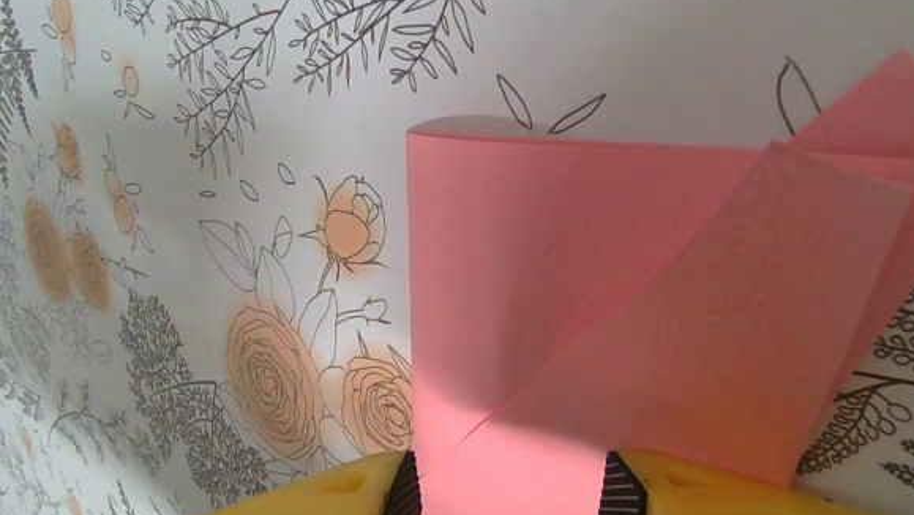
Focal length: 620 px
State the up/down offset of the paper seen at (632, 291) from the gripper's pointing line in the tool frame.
Offset is 3.1 cm up.
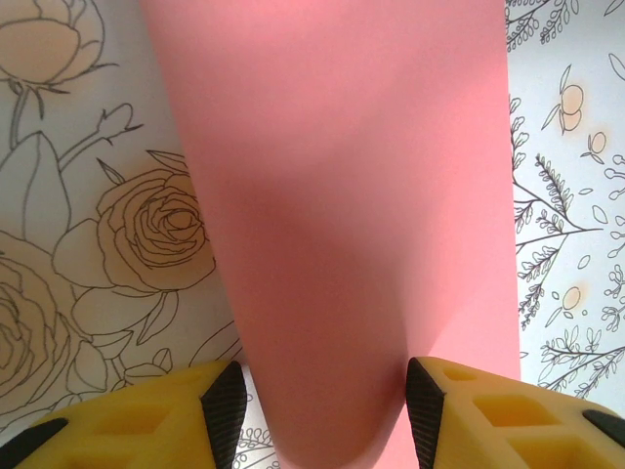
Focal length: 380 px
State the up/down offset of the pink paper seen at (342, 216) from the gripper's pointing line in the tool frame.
Offset is 3.9 cm up.
